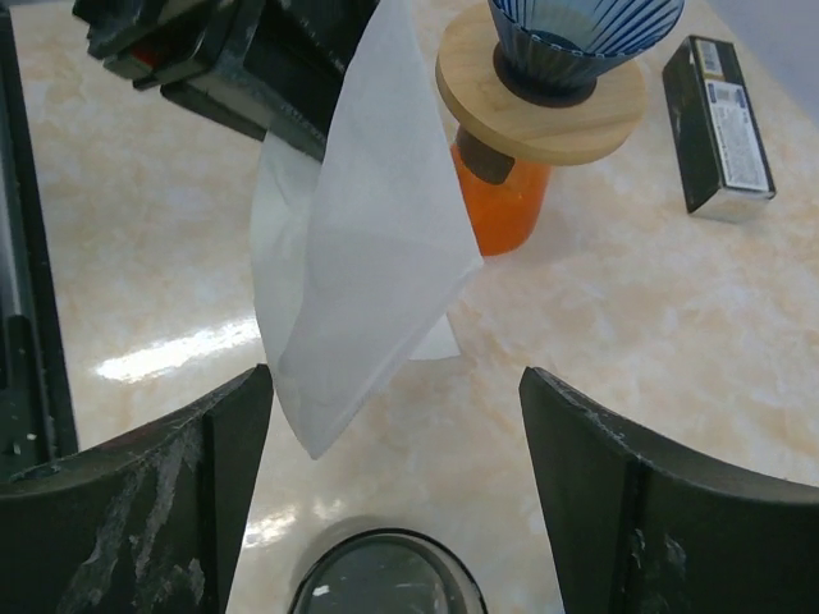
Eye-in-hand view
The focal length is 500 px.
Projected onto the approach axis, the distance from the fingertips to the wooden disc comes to 6.2 inches.
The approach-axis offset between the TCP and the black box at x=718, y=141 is 11.8 inches.
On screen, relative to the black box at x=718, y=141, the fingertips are lower.
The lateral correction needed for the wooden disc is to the right.
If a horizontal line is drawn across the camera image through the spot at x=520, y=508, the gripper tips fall above it.
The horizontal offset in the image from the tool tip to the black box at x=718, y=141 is 10.5 inches to the right.
